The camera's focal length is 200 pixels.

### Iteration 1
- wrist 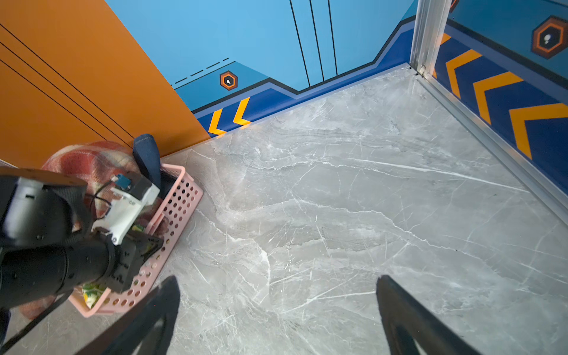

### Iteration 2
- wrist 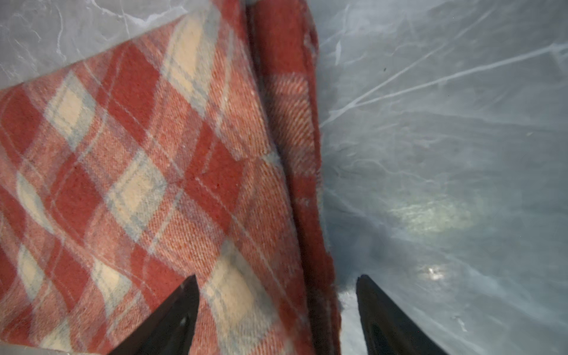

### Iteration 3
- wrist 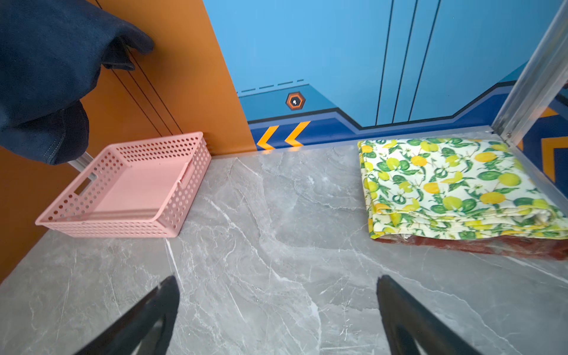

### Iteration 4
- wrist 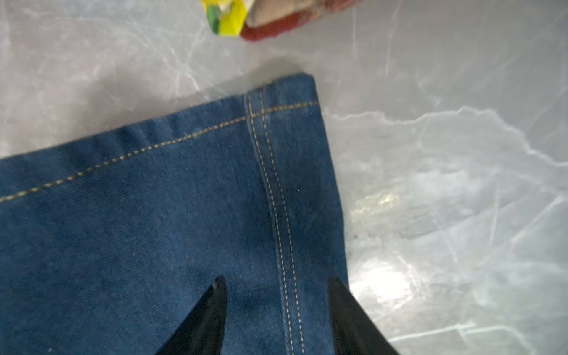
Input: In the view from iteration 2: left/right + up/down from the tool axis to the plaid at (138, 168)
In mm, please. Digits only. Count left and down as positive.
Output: 88, -31
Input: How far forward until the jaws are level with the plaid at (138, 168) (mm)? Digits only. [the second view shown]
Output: 56
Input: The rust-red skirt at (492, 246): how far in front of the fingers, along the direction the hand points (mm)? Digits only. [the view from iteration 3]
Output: 141
